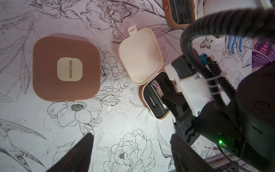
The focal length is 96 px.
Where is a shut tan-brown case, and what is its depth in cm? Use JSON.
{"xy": [65, 69], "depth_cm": 17.8}
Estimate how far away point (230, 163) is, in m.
0.399
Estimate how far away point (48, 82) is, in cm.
16.8
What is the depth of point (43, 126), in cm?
18.5
